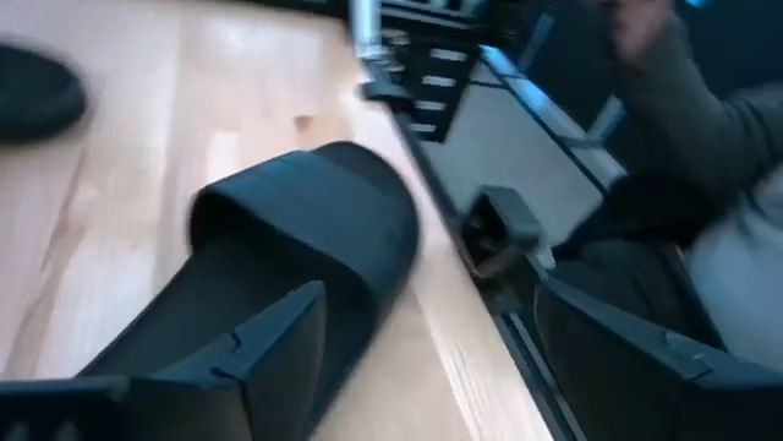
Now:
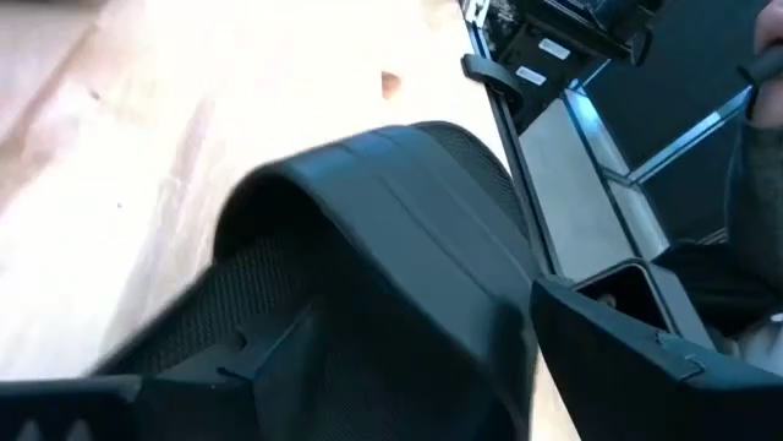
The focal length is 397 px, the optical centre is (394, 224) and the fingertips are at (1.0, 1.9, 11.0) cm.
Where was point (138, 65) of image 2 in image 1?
[123, 161]
